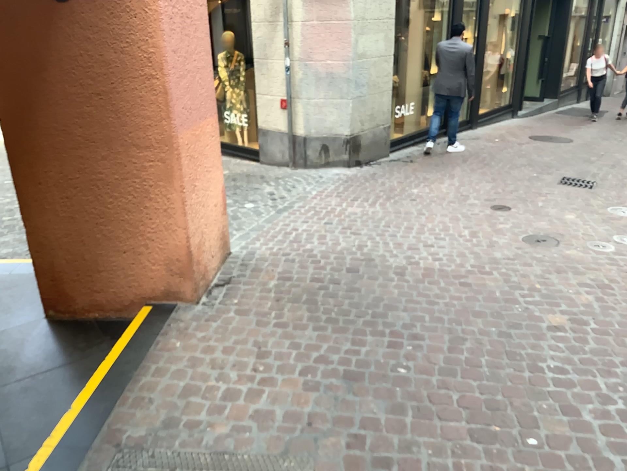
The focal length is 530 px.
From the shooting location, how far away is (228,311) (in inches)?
122

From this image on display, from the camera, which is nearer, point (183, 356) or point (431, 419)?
point (431, 419)

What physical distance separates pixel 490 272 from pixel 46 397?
2811 millimetres

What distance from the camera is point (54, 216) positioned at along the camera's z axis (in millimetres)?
3057

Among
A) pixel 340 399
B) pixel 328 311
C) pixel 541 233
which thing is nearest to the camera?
pixel 340 399

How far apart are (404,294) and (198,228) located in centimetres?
135

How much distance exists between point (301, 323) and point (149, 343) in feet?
2.68

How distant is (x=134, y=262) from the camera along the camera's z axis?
10.3 feet

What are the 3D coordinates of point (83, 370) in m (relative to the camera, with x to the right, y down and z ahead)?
(-1.15, 0.69, 2.71)

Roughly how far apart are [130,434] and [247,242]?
225 cm

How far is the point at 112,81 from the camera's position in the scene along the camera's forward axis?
273 centimetres

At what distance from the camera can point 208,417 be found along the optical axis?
2211mm

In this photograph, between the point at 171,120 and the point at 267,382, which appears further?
the point at 171,120

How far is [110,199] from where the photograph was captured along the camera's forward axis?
300 centimetres

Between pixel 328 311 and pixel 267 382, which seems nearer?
pixel 267 382

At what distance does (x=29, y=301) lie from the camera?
3514mm

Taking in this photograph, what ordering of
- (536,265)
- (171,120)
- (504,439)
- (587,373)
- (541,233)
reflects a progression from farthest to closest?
(541,233), (536,265), (171,120), (587,373), (504,439)

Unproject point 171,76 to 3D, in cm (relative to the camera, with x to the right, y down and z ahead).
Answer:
(-71, -83, 275)

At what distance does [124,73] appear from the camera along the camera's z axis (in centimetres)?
272

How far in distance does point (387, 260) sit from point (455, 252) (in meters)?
0.57

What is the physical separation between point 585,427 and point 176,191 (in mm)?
2283

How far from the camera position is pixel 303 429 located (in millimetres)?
2148

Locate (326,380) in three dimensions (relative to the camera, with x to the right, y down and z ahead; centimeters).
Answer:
(8, 67, 246)
